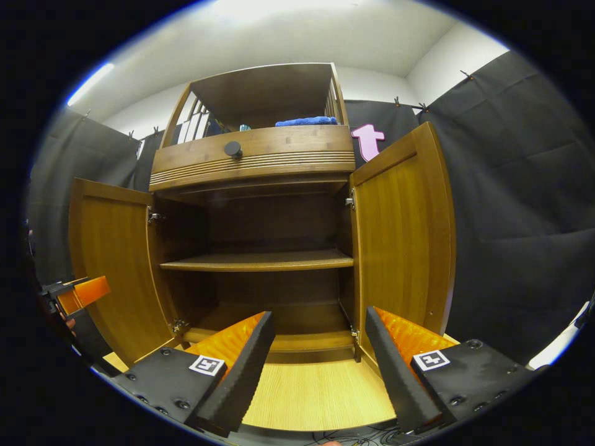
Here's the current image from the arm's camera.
How far is the surface at (153, 209) from me, looking through this camera, in cm? Tell me briefly.

It's about 44.1 centimeters away.

Which one is deeper in the image, the surface at (242, 163) or the surface at (326, 113)? Tell me briefly.

It would be the surface at (326, 113).

How far would I have to move to get from the surface at (152, 272) to the surface at (326, 113) in a straight line, in cm? Tell me briefly.

It's about 96.6 centimeters.

